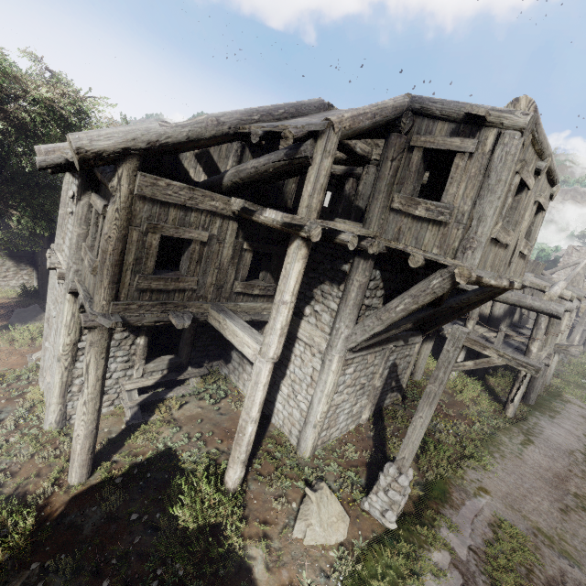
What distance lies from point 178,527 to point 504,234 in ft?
29.5

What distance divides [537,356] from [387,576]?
1047cm

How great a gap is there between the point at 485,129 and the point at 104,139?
6.74 meters

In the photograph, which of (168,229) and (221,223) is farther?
(221,223)

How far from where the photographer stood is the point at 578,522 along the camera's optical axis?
7562 millimetres

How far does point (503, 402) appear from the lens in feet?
43.0

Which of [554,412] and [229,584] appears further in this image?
[554,412]

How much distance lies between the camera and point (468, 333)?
5.86 m

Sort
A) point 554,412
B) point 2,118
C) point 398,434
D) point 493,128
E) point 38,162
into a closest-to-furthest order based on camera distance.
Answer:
point 493,128, point 38,162, point 398,434, point 2,118, point 554,412

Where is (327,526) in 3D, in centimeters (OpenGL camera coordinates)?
(74, -500, -628)

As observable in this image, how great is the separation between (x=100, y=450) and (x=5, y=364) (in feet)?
22.8

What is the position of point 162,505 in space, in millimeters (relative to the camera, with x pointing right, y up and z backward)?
(-2832, -4620, -6359)

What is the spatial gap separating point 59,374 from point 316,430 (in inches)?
276

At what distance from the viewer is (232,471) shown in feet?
21.4

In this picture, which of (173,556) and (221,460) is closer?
(173,556)

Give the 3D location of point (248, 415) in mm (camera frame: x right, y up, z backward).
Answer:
(-949, -2612, -6262)

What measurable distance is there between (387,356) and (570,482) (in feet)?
21.7

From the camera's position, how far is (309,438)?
314 inches

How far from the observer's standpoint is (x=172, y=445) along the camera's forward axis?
7.94 m

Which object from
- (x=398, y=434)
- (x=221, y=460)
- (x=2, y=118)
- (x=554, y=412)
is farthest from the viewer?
(x=554, y=412)

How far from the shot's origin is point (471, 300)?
8.30 m

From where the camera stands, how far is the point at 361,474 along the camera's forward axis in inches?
311

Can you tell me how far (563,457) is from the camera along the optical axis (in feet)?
32.4
